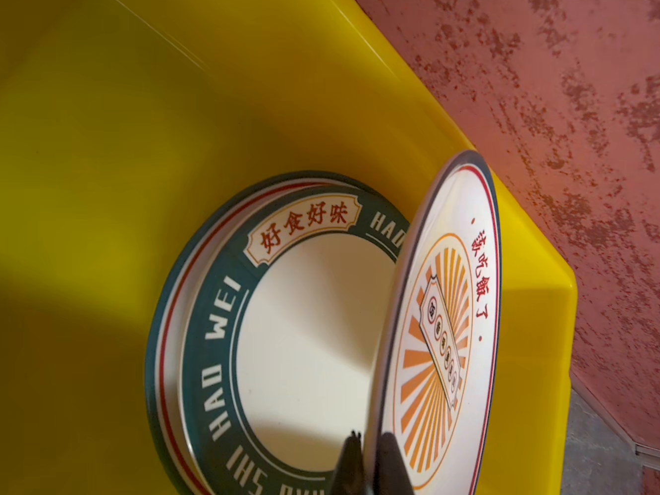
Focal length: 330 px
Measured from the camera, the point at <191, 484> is 0.150 m away.
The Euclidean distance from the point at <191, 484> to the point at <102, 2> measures 0.213 m.
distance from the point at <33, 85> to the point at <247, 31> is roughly 0.093 m
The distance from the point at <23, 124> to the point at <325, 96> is 0.131 m.
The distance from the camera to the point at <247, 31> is 0.168 m.
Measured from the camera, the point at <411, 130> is 0.176 m away.
